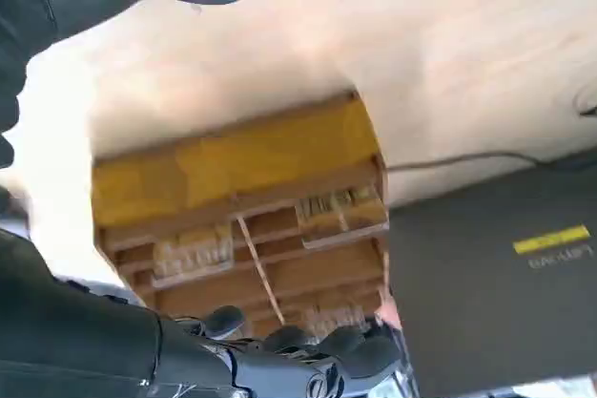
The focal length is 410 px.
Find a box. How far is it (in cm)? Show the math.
Pixel: (239, 181)
Edges: (115, 266), (384, 193)
Size in pixels = sqrt((384 - 115)**2 + (266 - 193)**2) = 279 px
Actual size ~ 20.5 cm
Distance = focal length * actual size / size in pixels = 410 * 20.5 / 279 = 30.1 cm
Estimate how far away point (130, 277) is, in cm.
33.3
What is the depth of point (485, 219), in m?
0.50
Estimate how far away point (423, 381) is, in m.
0.43
